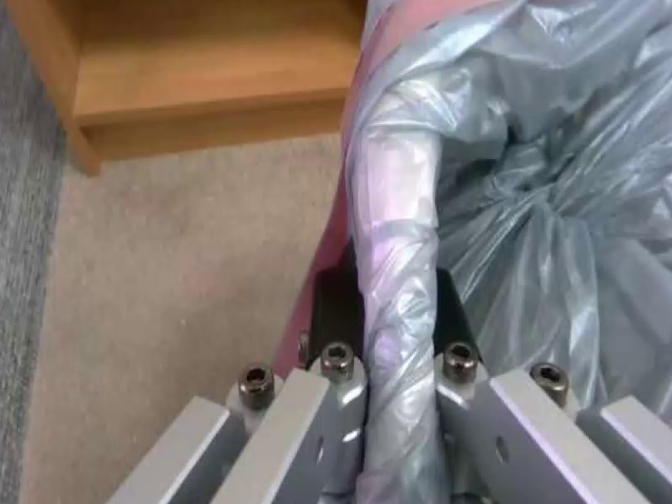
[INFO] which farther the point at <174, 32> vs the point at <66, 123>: the point at <174, 32>
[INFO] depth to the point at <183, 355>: 0.405 meters
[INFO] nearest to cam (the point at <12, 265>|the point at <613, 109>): the point at <613, 109>
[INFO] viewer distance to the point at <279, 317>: 0.433 meters
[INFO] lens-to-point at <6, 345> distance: 0.391 meters
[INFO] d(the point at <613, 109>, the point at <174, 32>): 0.483 meters
